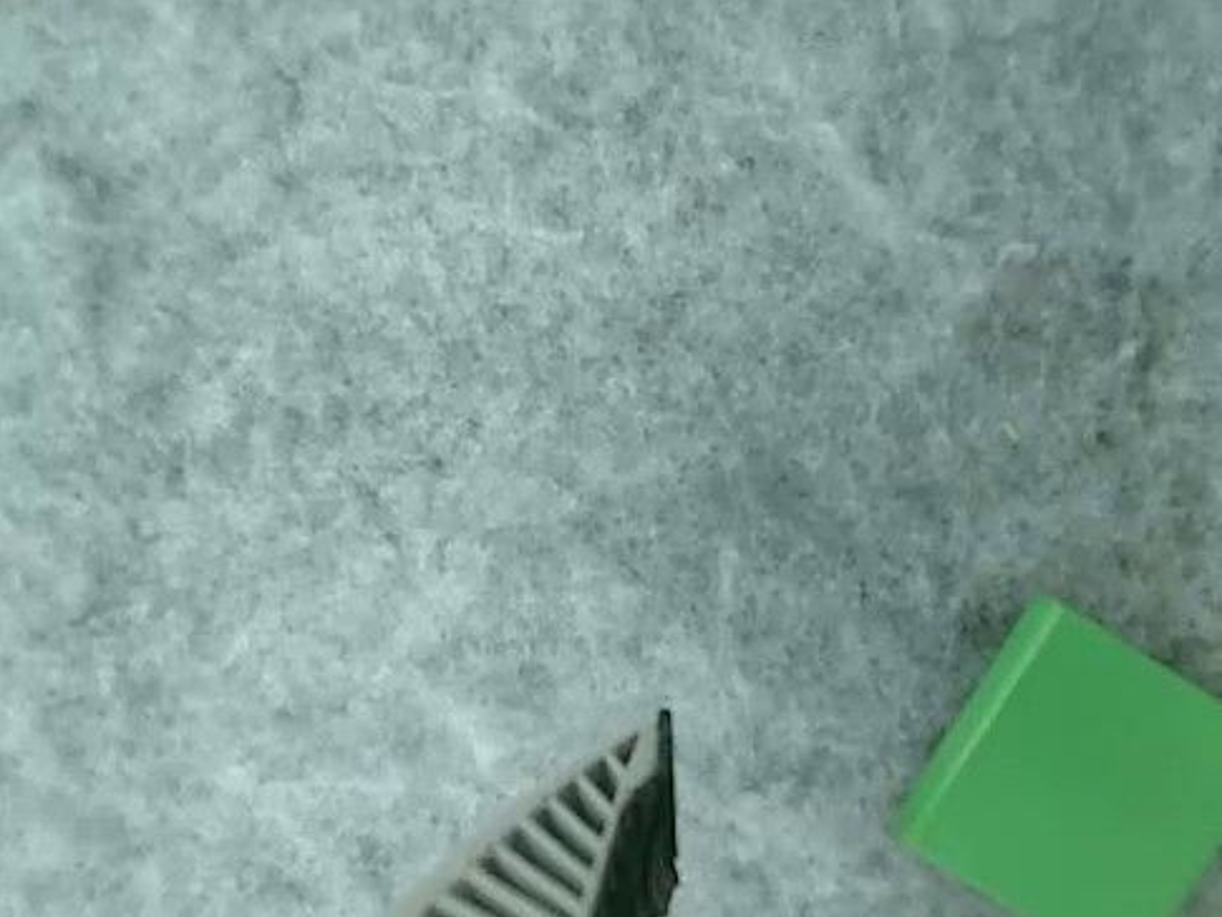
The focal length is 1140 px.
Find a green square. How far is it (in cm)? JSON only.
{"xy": [1092, 782], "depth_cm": 13.1}
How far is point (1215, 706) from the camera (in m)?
0.129
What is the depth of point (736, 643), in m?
0.133
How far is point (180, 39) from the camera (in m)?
0.121
